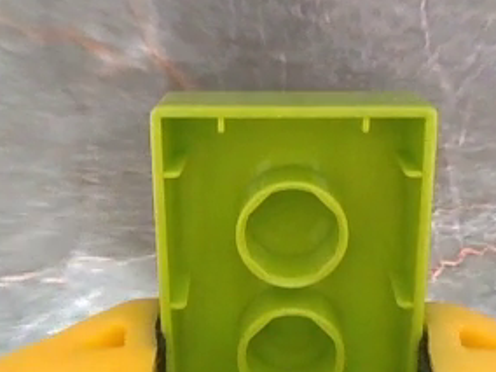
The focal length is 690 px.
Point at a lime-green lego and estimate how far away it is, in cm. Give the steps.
Pixel: (294, 196)
Endpoints: (161, 299), (423, 299)
Size in the image = 423 - 161 = 262 px
Real size ≈ 3.1 cm
Depth = focal length * real size / size in the image = 690 * 3.1 / 262 = 8.2 cm
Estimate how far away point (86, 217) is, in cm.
11.9
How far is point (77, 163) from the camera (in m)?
0.117
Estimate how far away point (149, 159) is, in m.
0.118
